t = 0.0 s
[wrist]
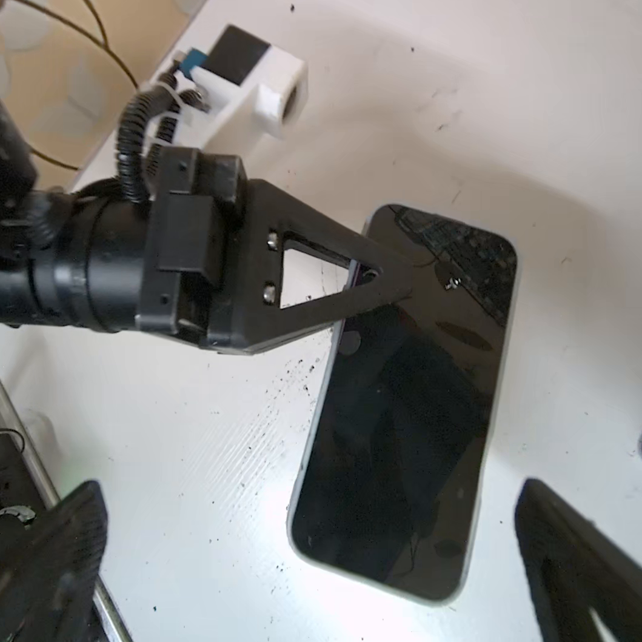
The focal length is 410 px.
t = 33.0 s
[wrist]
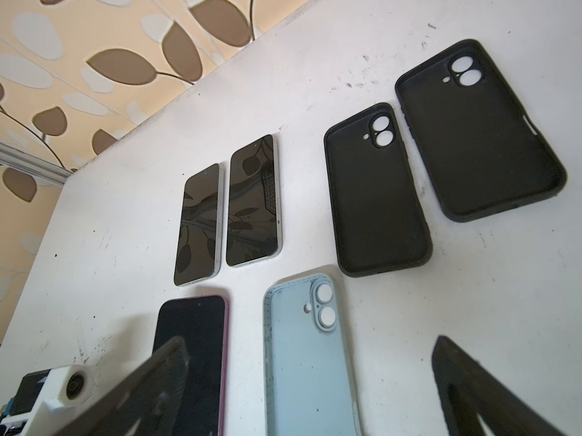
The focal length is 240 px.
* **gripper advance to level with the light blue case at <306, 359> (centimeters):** 6.6
